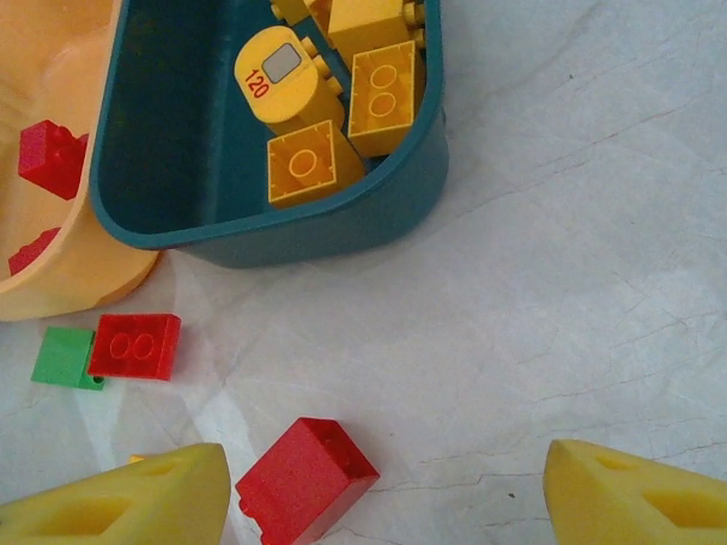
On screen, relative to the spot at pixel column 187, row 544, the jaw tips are higher.
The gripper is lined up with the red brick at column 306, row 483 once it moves 1.1 inches to the left and 2.6 inches down.
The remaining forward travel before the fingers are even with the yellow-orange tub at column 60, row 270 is 5.1 inches.
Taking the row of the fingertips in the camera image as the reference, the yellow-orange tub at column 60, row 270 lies above it.
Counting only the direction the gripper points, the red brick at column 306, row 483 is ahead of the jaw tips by 2.1 inches.
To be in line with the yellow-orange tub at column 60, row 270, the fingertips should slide 5.9 inches to the left.
